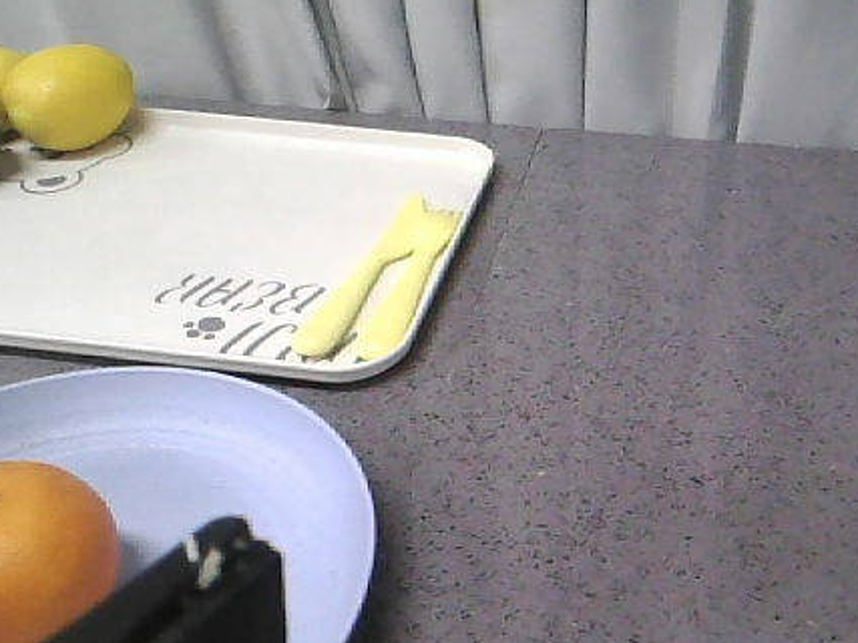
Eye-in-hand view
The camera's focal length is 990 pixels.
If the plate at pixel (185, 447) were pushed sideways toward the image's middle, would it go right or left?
right
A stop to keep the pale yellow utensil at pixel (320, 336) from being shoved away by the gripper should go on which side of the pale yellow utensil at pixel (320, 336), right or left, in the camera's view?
left
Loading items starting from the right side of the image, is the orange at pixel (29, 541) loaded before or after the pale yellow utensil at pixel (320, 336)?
after
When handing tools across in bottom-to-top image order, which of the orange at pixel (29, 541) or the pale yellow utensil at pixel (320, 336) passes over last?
the pale yellow utensil
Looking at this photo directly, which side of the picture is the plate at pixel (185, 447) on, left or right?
left
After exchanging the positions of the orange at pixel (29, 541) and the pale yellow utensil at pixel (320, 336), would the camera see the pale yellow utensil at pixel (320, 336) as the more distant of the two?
no
